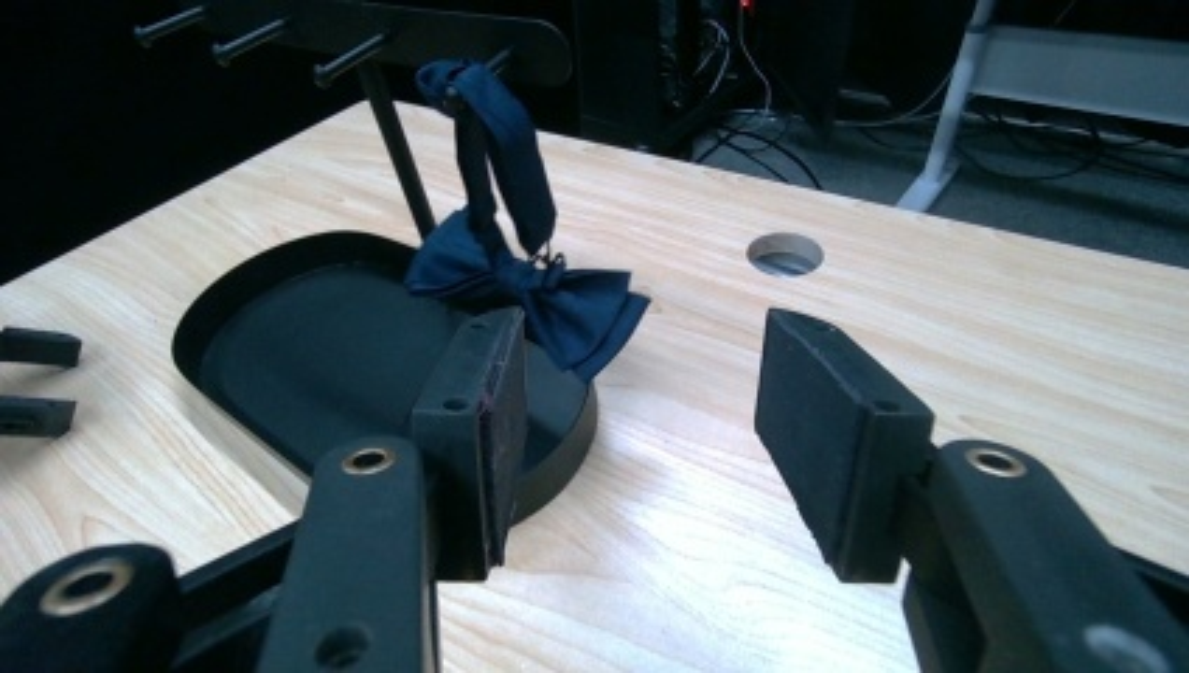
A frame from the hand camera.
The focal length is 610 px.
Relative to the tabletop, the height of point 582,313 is 7.8 centimeters.
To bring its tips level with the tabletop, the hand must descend 17.1 centimeters.
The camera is 25.5 centimeters above the tabletop.
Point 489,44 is 18.0 centimeters above the tabletop.
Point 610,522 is 0.0 centimeters above the tabletop.
